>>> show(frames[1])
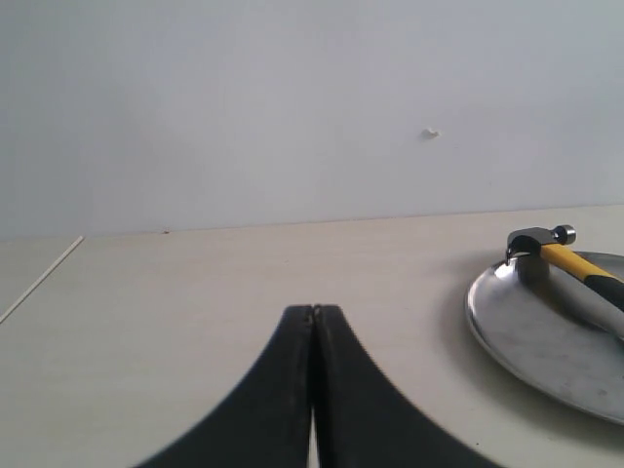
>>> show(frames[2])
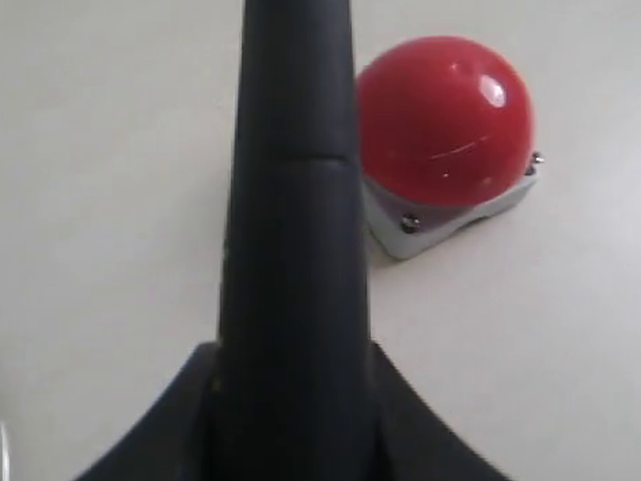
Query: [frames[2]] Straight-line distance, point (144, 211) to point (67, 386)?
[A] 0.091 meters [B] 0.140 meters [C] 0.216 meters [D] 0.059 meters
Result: A
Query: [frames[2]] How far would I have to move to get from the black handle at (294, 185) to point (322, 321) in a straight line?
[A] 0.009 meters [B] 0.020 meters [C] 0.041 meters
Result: B
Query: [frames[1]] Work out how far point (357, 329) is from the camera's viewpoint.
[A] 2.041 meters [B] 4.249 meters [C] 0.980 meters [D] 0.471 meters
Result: D
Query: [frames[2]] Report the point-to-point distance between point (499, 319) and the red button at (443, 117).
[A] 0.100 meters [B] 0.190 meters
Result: A
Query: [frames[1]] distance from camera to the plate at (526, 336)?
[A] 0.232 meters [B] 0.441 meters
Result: B
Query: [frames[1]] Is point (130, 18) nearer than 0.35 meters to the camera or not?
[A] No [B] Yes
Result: A
